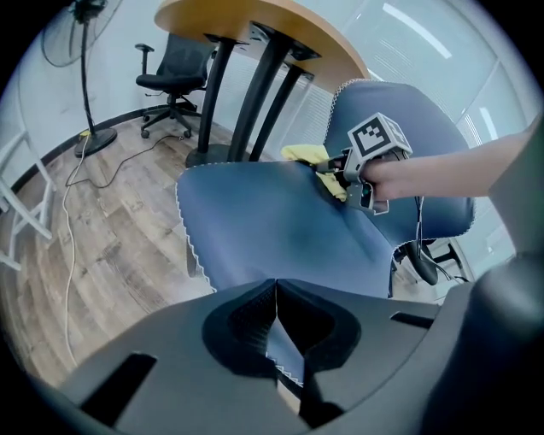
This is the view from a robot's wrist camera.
the yellow cloth at pixel [308, 155] range from camera:
30 centimetres
sensor-to-point at [340, 212] distance:
25 centimetres
larger camera distance the point at [272, 166] or the point at [172, 267]:
the point at [172, 267]
the point at [212, 198] range from camera:
14 centimetres
